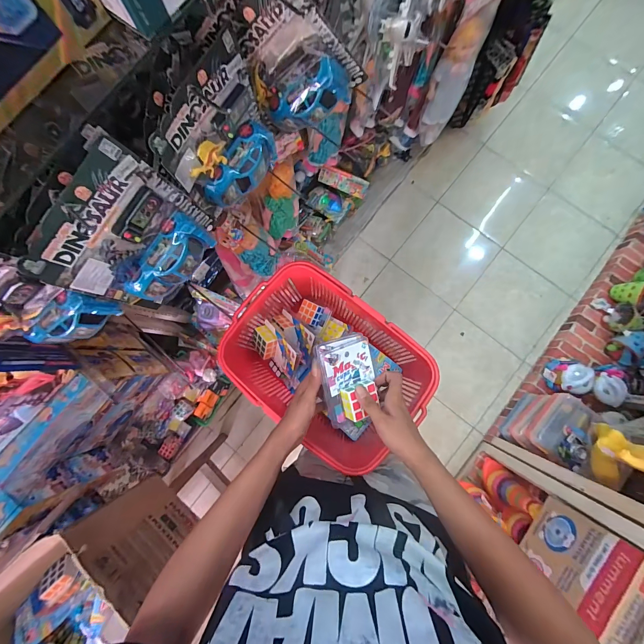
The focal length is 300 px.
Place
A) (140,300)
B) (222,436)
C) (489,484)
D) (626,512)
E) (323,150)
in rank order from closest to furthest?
(140,300) → (626,512) → (323,150) → (489,484) → (222,436)

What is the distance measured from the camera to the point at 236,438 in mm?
1415

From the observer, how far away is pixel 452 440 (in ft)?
4.464

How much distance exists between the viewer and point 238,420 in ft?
4.687

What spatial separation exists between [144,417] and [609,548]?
1.427m

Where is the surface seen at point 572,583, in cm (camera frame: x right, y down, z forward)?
(58.3, 60.9, 70.5)

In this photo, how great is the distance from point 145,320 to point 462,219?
58.38 inches

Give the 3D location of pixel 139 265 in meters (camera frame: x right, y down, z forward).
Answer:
(-0.281, -0.088, 0.467)

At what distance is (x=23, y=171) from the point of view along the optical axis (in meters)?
0.376

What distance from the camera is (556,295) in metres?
1.416

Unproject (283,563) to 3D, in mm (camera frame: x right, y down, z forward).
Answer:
(-42, 265, 333)

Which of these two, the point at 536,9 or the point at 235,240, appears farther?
the point at 536,9

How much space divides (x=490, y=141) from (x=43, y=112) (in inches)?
67.78

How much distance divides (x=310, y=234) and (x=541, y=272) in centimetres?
112.0

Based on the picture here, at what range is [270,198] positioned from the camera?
897mm

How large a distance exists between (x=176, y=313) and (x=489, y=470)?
4.637 ft

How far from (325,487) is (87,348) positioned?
2.160ft

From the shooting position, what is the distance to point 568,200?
1557 millimetres

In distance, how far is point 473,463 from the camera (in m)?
1.292

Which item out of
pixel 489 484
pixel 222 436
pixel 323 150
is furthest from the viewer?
pixel 222 436

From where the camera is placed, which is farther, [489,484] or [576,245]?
[576,245]

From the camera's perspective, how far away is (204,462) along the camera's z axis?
1.149m

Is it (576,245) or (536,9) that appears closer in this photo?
(536,9)
